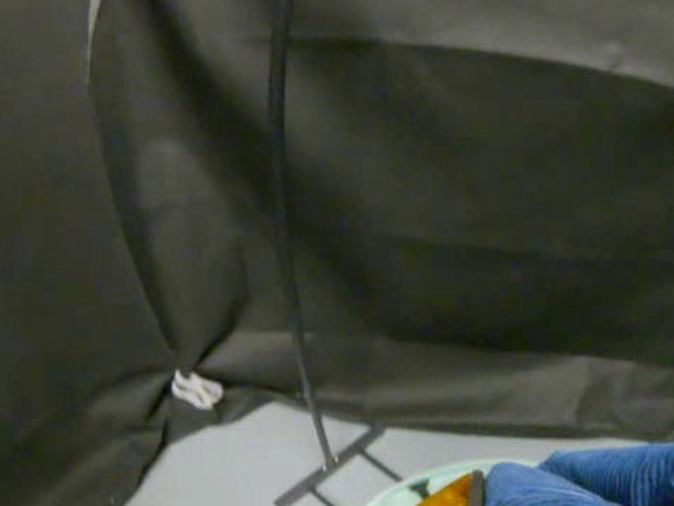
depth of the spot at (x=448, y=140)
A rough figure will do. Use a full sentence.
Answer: The spot at (x=448, y=140) appears at a camera distance of 58 cm.
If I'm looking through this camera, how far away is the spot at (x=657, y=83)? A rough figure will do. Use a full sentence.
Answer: From where the picture was taken, the spot at (x=657, y=83) is about 44 cm away.
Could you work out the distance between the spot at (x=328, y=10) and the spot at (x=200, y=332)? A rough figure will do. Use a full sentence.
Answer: A straight line from the spot at (x=328, y=10) to the spot at (x=200, y=332) would be 68 cm long.
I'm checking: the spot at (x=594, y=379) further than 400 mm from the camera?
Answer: yes
